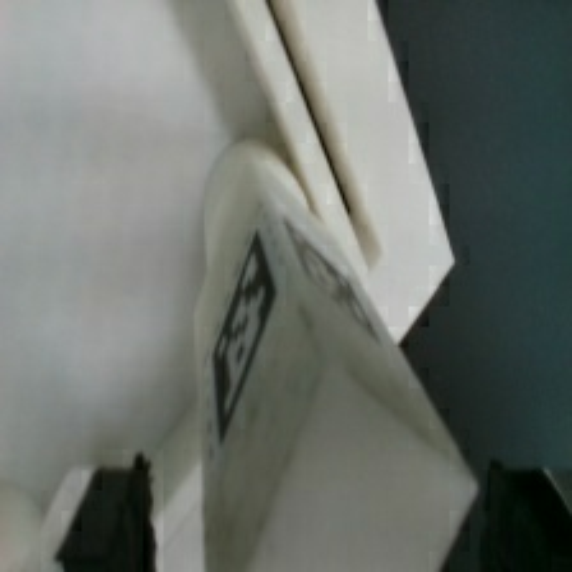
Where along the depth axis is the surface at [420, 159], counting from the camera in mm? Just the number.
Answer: 123
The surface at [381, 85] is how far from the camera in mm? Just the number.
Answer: 116
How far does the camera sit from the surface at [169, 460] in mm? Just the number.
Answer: 140
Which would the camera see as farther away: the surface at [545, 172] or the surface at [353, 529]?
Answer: surface at [545, 172]
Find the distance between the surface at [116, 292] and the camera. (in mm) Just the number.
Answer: 136
